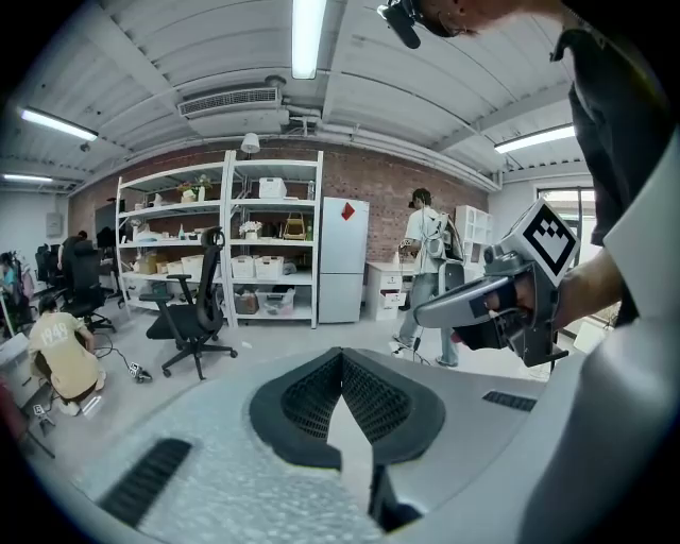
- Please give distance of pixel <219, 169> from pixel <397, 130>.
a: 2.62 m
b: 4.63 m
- a
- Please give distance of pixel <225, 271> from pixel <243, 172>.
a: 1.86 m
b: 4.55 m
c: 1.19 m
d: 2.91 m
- c
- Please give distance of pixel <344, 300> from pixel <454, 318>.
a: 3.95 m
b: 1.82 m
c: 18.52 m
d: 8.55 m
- b
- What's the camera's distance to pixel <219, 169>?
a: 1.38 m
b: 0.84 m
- a
